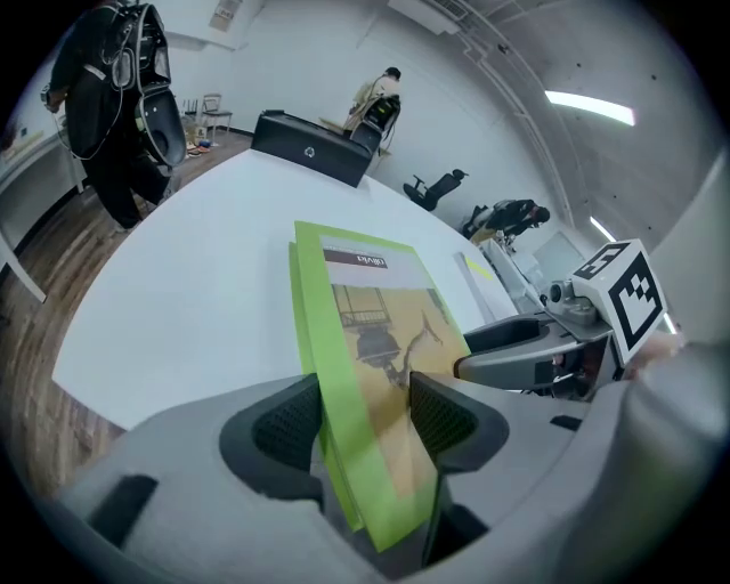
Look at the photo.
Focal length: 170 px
1. If I'm looking through this camera, how far away is the green book in mm?
103 millimeters
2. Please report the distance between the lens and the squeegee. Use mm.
I can't spot any squeegee.
3. Using depth, how far is the spot at (524, 286) from the spot at (306, 251) in mm?
2026 millimeters
